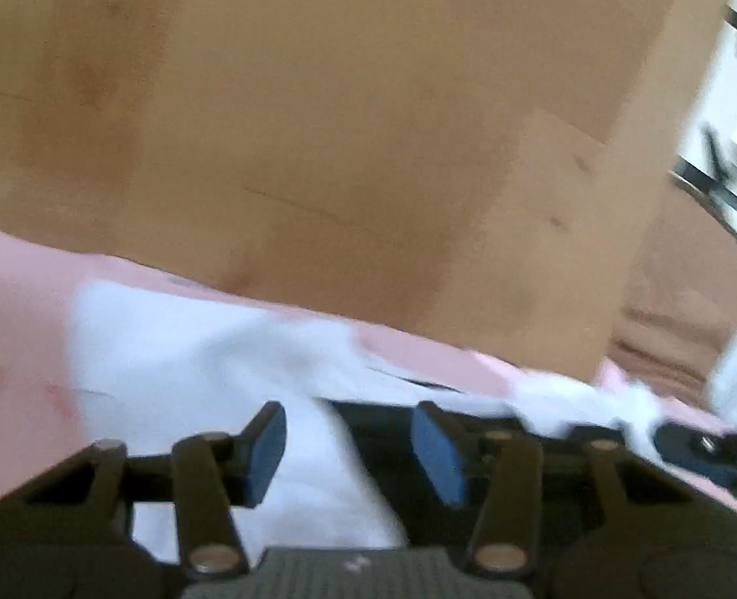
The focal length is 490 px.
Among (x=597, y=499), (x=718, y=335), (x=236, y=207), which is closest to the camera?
(x=597, y=499)

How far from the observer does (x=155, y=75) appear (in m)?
0.268

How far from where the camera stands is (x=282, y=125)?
30.7 cm

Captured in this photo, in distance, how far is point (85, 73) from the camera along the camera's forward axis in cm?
25.2

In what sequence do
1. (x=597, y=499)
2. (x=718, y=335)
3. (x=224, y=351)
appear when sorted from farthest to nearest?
(x=718, y=335), (x=224, y=351), (x=597, y=499)

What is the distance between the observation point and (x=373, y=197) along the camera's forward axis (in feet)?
1.145

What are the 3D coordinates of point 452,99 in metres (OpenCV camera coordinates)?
(0.061, -0.143, 0.324)

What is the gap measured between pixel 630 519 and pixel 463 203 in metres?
0.324

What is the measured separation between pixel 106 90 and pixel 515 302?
0.368m

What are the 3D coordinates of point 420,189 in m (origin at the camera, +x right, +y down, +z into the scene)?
(0.039, -0.082, 0.354)

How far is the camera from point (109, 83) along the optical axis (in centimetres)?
26.1

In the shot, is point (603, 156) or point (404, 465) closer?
point (404, 465)

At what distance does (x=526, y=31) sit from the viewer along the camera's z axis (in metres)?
0.306

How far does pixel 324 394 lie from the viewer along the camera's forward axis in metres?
0.261

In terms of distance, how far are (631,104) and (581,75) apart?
5.9cm

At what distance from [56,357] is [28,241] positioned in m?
0.141

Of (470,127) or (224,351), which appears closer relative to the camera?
(224,351)

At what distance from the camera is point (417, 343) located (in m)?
0.399

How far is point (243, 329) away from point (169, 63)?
0.599ft

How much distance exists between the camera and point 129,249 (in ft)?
1.050

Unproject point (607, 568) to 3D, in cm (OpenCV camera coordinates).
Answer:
(3.3, 3.6, 5.3)

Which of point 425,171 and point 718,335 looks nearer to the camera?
point 425,171

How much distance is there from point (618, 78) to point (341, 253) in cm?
27.5
